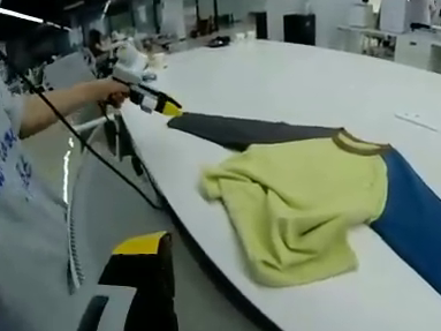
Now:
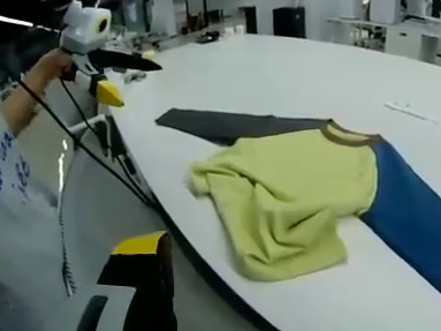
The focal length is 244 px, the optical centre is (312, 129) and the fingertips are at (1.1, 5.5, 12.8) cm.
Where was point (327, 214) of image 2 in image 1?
[339, 222]
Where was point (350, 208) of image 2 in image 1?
[361, 216]
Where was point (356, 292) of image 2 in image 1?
[365, 299]
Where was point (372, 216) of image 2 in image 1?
[382, 224]
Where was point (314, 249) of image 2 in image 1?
[325, 256]
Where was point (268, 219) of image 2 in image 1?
[281, 226]
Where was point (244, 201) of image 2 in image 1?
[257, 207]
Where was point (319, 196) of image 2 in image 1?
[331, 204]
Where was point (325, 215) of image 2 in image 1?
[336, 223]
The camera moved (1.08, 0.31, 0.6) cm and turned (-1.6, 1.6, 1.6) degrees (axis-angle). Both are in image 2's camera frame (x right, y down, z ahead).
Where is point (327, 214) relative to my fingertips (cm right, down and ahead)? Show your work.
Same point in image 1: (339, 222)
Lens distortion: small
Without the rotation = (339, 222) rotated by (1.6, -1.6, -1.6) degrees = (334, 213)
Parallax in x = 334 − 327 = 7 px, too small to triangulate
Estimated depth ≈ 30.3 cm
Right of the camera ≈ 2.0 cm
Down from the camera ≈ 11.0 cm
From the fingertips = (right, down, depth) − fingertips = (2.0, 11.0, 30.3) − (1.1, 5.5, 12.8) = (0.9, 5.5, 17.5) cm
Is that point where the fingertips would close? no
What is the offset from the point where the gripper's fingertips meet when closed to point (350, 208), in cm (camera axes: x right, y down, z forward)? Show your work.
Same point in image 1: (361, 216)
Lens distortion: small
Without the rotation = (361, 216) rotated by (1.6, -1.6, -1.6) degrees = (356, 207)
Parallax in x = 356 − 350 = 6 px, too small to triangulate
Estimated depth ≈ 33.2 cm
Right of the camera ≈ 5.5 cm
Down from the camera ≈ 11.2 cm
From the fingertips = (right, down, depth) − fingertips = (5.5, 11.2, 33.2) − (1.1, 5.5, 12.8) = (4.4, 5.7, 20.4) cm
Is that point where the fingertips would close? no
